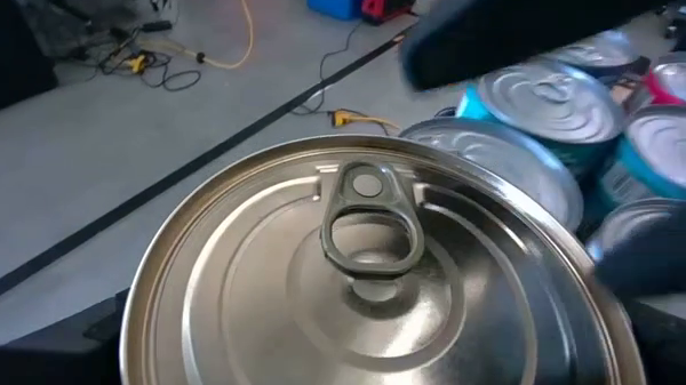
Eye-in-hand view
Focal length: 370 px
Is the can at (638, 214) most distant from the right or left edge of the photo?
left
Dragging the can at (638, 214) to the right in the image: toward the centre or away from the centre?
away from the centre
From the wrist camera's view, if the gripper slides left, is it moving toward or away from the silver lid at (542, 96)?
away from
